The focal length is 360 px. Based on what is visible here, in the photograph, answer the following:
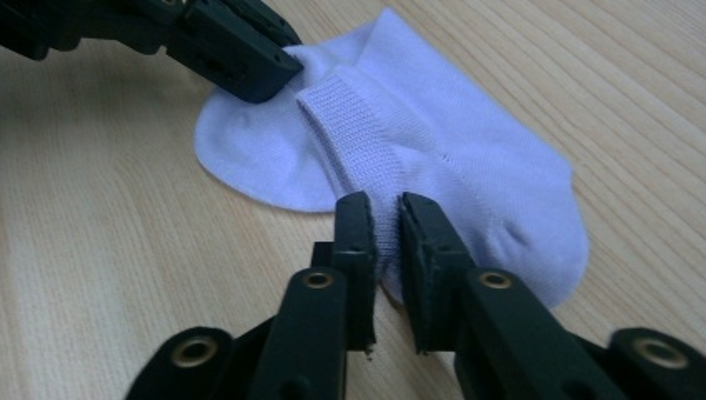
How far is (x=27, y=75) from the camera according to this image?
161mm

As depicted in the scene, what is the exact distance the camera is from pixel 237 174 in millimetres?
117

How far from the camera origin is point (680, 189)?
4.64 inches

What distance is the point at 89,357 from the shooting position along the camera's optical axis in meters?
0.105

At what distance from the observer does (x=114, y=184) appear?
5.22 inches

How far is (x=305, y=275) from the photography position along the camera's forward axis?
6.7 cm

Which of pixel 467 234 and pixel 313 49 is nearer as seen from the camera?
pixel 467 234

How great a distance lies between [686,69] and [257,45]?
163mm

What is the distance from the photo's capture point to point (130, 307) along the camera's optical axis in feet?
0.366

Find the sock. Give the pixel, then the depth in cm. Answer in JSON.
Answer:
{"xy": [433, 159], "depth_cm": 9.8}

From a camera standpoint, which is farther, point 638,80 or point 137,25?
point 638,80

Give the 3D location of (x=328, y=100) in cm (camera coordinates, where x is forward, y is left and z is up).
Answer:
(9.8, 0.6, 2.7)

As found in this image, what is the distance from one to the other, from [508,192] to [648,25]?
127 mm

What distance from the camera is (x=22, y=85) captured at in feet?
0.519

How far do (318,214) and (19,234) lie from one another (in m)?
0.109

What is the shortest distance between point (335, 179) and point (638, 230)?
3.79 inches

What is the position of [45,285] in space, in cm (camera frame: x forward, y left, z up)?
(11.6, 9.9, -2.8)

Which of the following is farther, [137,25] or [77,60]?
[77,60]
